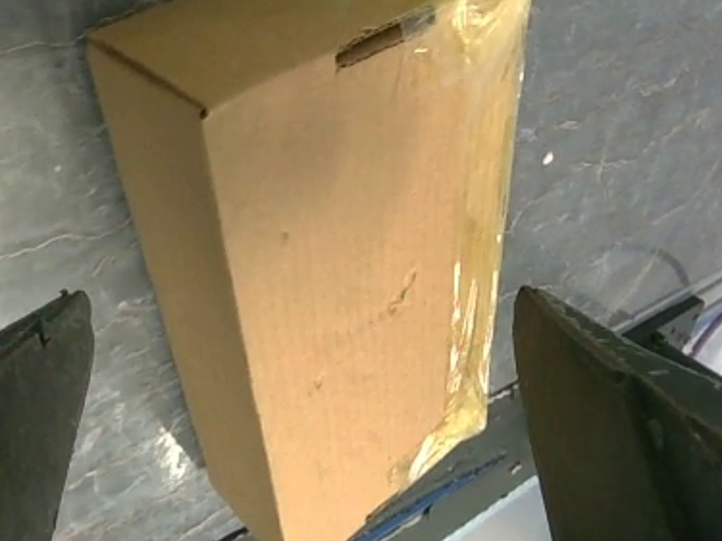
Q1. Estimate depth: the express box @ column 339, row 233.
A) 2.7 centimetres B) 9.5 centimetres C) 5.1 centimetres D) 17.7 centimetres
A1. D

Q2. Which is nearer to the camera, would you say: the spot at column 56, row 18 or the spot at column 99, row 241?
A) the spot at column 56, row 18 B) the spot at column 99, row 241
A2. A

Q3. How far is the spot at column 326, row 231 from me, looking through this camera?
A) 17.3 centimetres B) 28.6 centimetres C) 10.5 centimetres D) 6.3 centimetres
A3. A

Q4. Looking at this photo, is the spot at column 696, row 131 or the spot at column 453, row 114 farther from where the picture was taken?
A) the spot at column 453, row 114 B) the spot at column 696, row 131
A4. B

